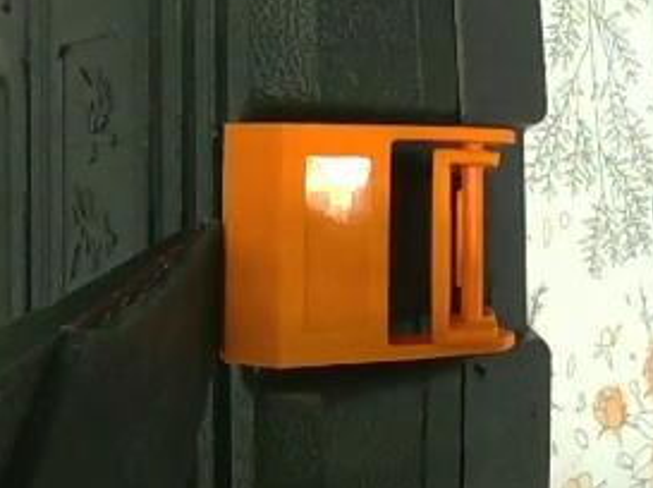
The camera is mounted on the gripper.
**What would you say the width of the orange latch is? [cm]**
4.3

